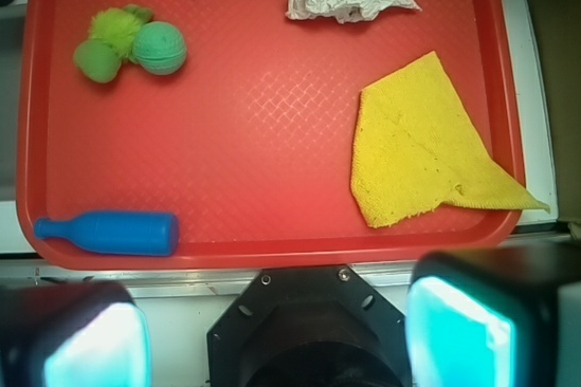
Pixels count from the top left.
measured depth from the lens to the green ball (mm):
253
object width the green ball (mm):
39
